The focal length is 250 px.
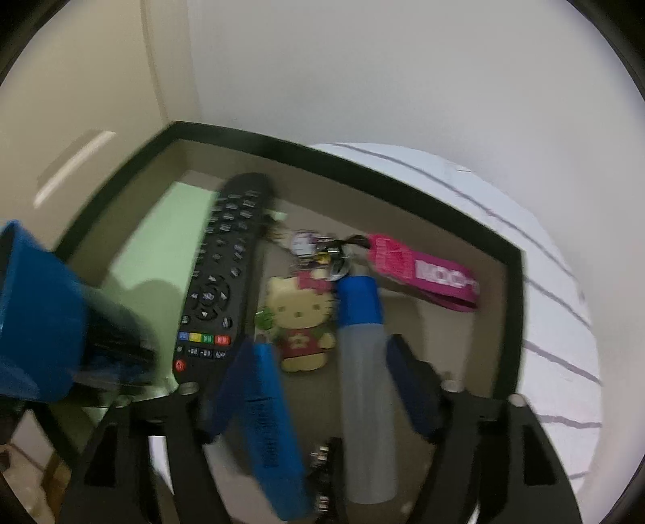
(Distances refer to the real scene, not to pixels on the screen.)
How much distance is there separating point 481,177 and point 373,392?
1.050 ft

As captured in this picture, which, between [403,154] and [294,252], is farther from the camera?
[403,154]

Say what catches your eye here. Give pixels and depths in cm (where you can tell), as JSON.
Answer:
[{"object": "remote", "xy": [220, 282]}, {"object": "bottle", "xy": [365, 387], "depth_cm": 10.4}]

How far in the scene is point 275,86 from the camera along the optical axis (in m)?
0.350

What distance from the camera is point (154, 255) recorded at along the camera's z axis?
15.4cm

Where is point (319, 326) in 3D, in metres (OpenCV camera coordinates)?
(0.003, 0.030, 0.124)

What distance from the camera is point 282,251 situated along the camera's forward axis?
0.149 meters

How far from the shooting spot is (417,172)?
22.0 centimetres

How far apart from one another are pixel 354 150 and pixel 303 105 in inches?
8.01

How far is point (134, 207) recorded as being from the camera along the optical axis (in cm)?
15.2

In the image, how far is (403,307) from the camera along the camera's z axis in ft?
0.450

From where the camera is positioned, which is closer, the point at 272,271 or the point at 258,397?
the point at 258,397

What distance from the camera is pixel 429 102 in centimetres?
24.2

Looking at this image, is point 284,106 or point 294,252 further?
point 284,106

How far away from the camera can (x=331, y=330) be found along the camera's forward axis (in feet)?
0.407

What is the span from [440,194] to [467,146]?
0.435ft

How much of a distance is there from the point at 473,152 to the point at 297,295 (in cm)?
30.6

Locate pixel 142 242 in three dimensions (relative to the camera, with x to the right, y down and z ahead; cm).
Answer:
(-13.3, -2.1, 15.8)
